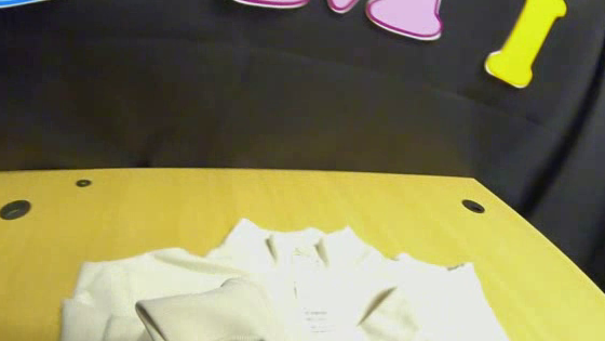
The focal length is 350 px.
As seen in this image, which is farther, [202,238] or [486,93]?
[486,93]

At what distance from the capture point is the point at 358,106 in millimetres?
534

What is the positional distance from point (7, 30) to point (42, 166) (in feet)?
0.863

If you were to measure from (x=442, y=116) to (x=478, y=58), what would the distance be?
0.469ft

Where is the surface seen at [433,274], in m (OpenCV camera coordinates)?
(0.166, 0.139, 0.389)

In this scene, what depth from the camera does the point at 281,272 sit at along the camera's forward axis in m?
0.363

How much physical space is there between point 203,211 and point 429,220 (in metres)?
0.367

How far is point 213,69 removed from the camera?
0.428 meters

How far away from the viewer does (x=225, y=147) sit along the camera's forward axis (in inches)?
20.76

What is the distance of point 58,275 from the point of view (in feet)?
0.958

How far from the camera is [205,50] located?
1.334 feet

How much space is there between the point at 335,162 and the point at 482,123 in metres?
0.324

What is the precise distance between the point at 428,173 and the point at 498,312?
385 mm

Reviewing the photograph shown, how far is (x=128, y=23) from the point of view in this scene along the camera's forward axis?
0.349 metres

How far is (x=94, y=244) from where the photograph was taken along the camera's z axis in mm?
354

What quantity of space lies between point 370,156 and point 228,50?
329 millimetres

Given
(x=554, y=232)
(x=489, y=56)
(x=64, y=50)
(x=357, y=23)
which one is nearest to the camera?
(x=64, y=50)

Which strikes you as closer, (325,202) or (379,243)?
(379,243)

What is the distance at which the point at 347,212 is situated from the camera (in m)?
0.529

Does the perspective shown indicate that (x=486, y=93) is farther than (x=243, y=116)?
Yes

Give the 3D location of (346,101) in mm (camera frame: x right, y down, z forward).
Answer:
(68, -122, 523)

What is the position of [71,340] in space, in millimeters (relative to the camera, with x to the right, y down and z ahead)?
(-186, 151, 202)

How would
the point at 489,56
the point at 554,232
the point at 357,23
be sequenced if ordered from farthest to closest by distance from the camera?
1. the point at 554,232
2. the point at 489,56
3. the point at 357,23
